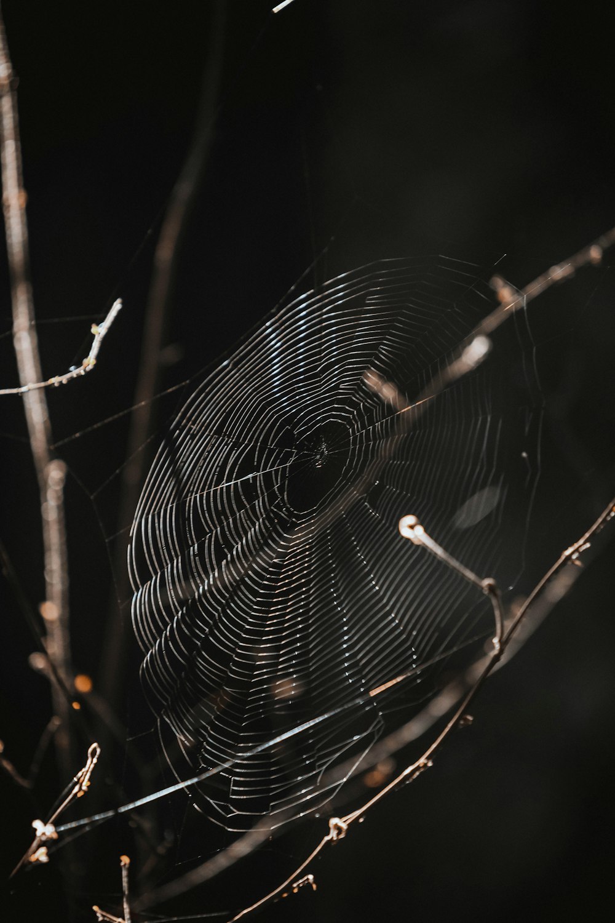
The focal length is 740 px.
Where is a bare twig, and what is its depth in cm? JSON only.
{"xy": [50, 824], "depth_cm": 24.0}
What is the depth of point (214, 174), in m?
0.335
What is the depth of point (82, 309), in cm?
32.8
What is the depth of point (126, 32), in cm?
31.6
